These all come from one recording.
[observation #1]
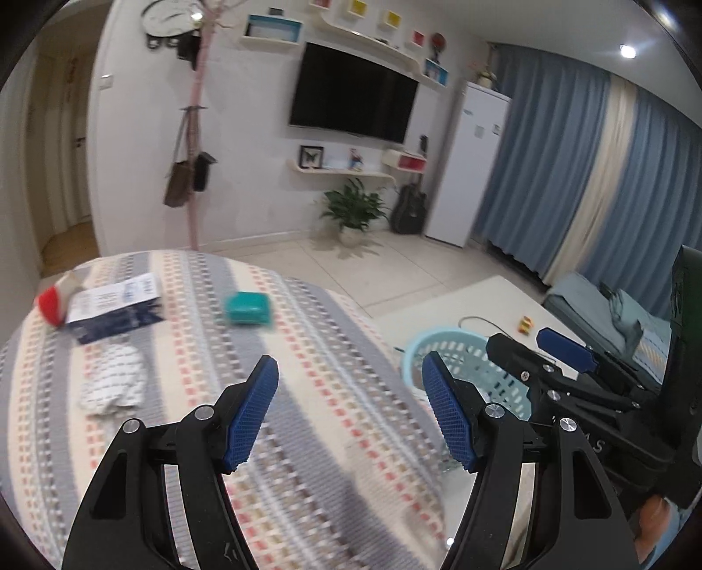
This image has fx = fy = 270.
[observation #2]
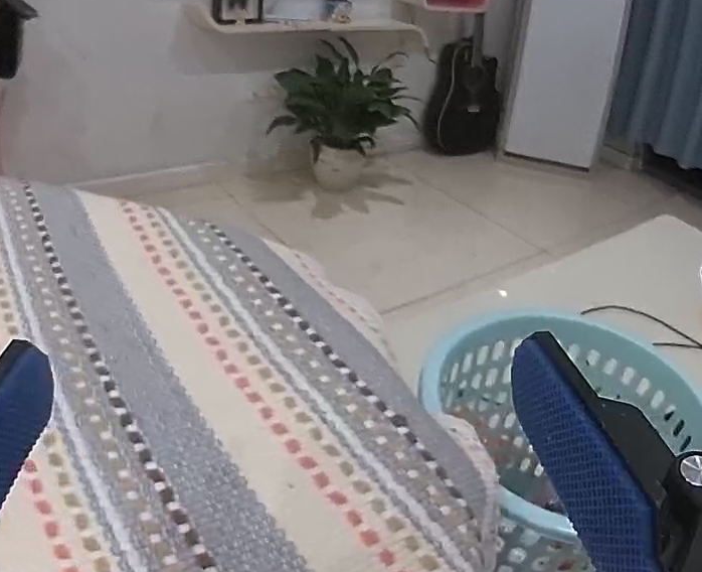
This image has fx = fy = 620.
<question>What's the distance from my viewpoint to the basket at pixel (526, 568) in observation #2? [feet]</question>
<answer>1.4 feet</answer>
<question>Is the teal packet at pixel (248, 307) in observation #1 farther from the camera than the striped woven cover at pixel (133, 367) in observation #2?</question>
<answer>No</answer>
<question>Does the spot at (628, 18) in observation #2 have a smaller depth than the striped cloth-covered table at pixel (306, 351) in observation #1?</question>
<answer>No</answer>
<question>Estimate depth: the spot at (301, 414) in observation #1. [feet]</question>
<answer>0.7 feet</answer>
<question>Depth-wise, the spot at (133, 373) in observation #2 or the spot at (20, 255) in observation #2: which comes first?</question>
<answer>The spot at (133, 373) in observation #2</answer>
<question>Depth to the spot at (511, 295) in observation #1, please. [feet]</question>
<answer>4.0 feet</answer>
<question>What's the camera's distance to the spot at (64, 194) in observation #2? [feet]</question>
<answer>1.5 feet</answer>
